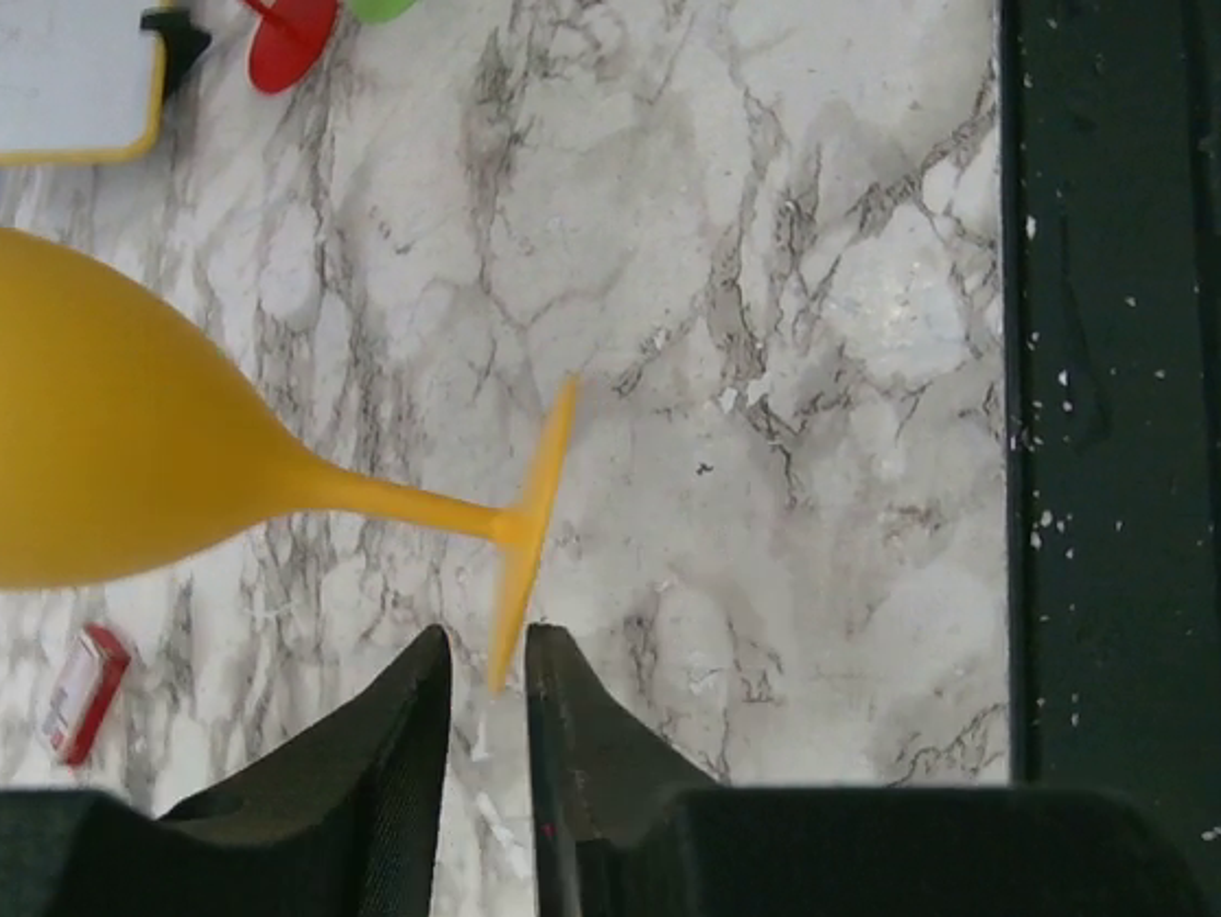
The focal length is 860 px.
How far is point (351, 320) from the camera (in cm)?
41.2
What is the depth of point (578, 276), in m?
0.34
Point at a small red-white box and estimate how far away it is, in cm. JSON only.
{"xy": [88, 683], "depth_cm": 45.6}
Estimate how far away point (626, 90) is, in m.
0.34
